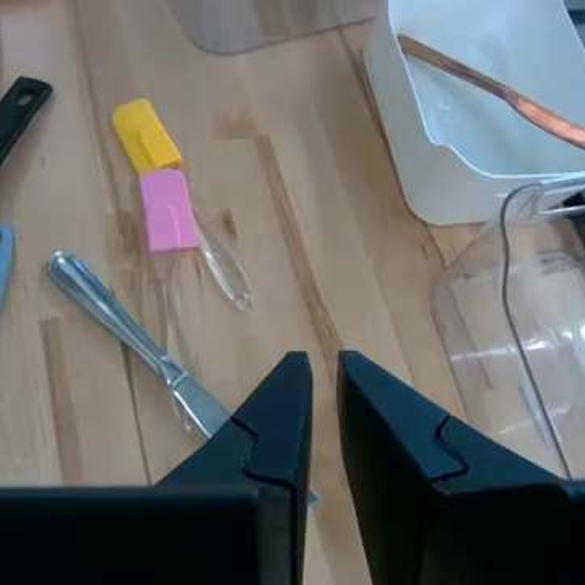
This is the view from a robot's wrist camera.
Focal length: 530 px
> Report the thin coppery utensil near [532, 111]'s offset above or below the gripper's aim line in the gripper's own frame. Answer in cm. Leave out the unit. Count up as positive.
4.2
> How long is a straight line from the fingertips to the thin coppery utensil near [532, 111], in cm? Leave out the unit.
35.5
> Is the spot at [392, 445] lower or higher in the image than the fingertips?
lower
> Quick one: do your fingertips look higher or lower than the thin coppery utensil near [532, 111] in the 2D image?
lower
